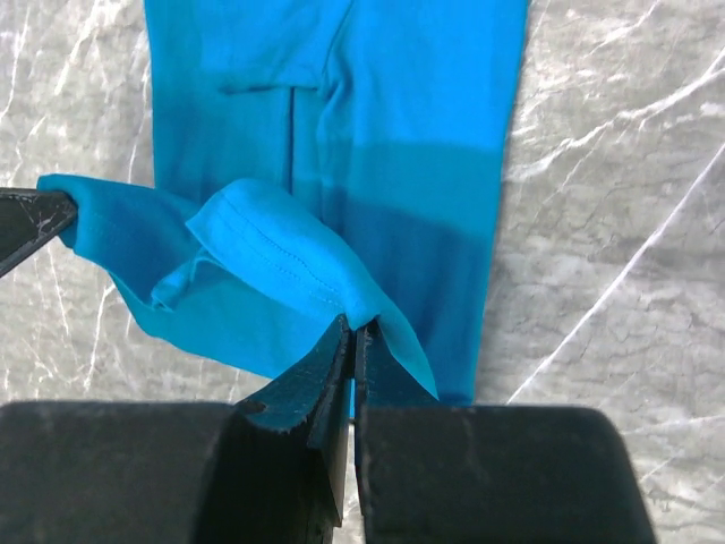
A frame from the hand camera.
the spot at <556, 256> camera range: 0.217 m.
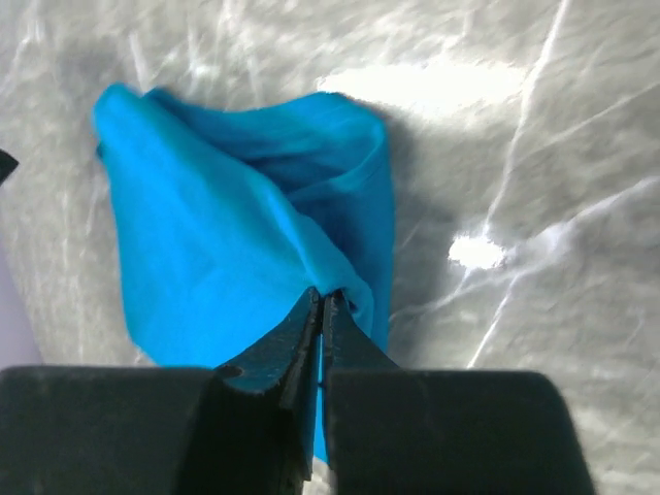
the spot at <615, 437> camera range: 0.175 m.
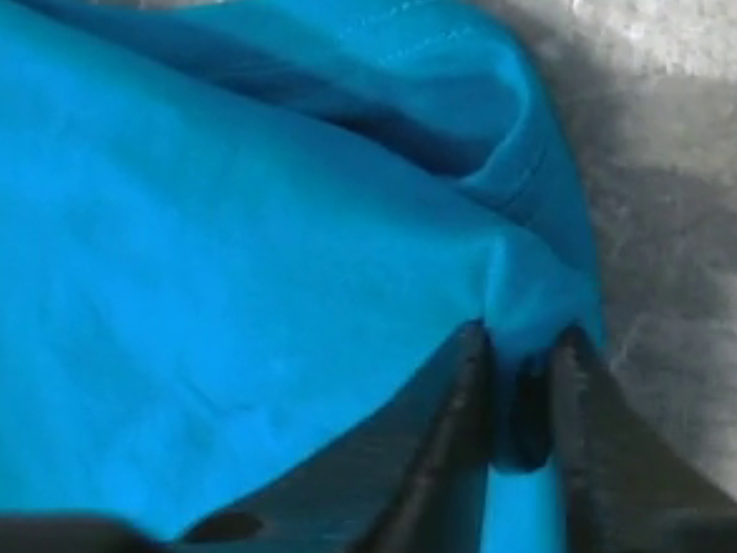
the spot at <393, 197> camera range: 0.168 m.
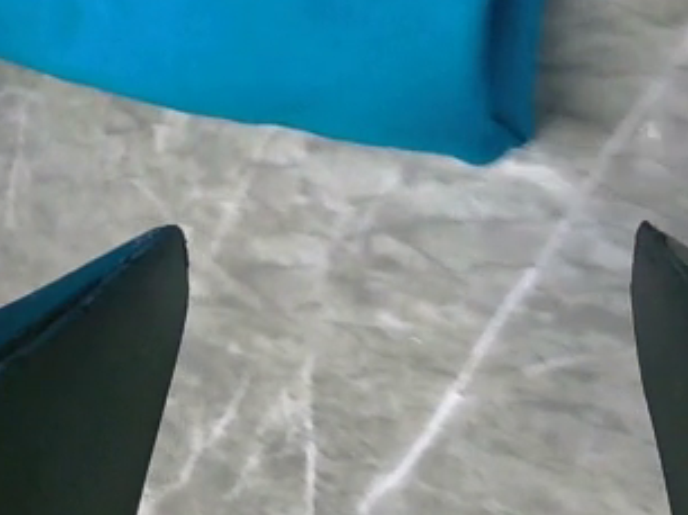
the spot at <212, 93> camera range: 0.204 m.
